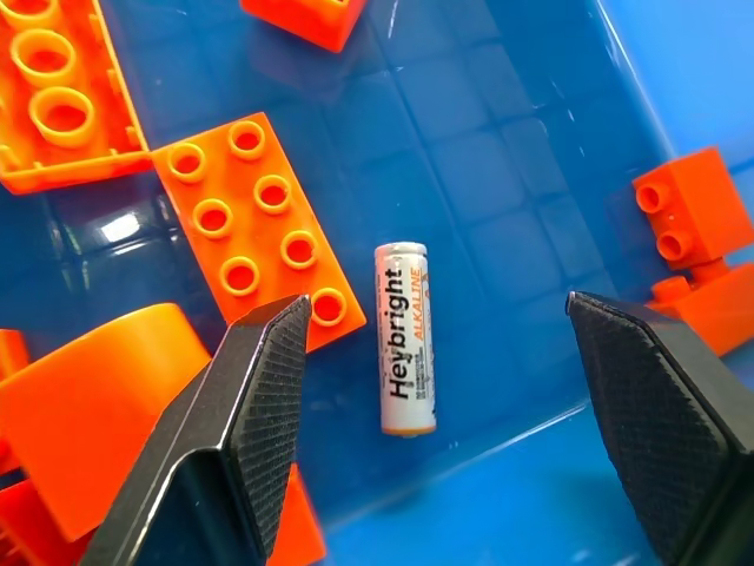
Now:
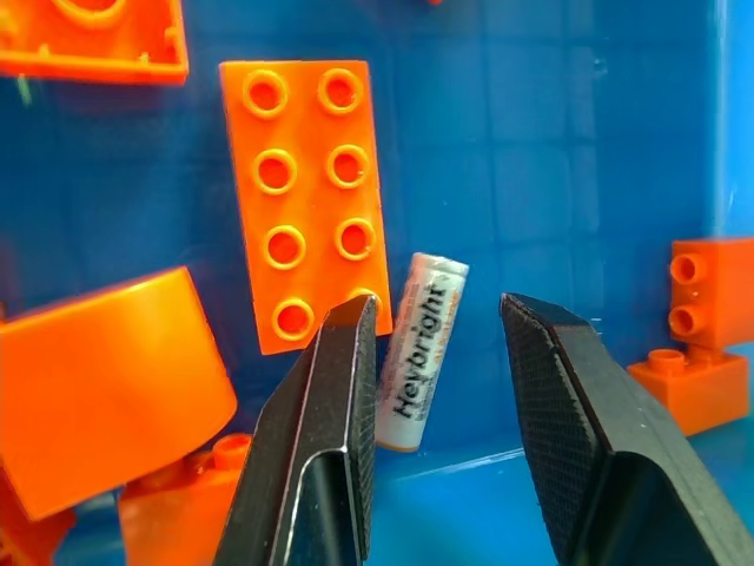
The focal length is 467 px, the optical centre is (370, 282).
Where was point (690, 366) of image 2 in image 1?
[697, 287]
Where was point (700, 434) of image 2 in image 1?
[737, 353]
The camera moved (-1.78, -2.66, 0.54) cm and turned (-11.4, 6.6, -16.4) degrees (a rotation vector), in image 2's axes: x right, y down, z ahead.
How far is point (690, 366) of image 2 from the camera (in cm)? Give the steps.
Match in image 1: (697, 287)
Lens distortion: small
With the camera's turn undone = (697, 287) rotated by (11.4, -6.6, 16.4) degrees = (622, 276)
Parallax in y = 276 - 366 = -90 px
Pixels from centre = 276 - 282 = -6 px
Depth = (focal length × move down - pixels from centre × move ahead) / parallax = (467 × (-2.66) - (-6) × 0.54) / (-90) = (-1242.22 - (-3.24)) / (-90) = -1238.98 / (-90) = 13.8 cm
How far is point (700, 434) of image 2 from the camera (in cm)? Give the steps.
Match in image 1: (737, 353)
Lens distortion: small
With the camera's turn undone = (737, 353) rotated by (11.4, -6.6, 16.4) degrees = (631, 342)
Parallax in y = 342 - 434 = -92 px
Pixels from centre = 342 - 282 = 60 px
Depth = (focal length × move down - pixels from centre × move ahead) / parallax = (467 × (-2.66) - 60 × 0.54) / (-92) = (-1242.22 - 32.4) / (-92) = -1274.62 / (-92) = 13.9 cm
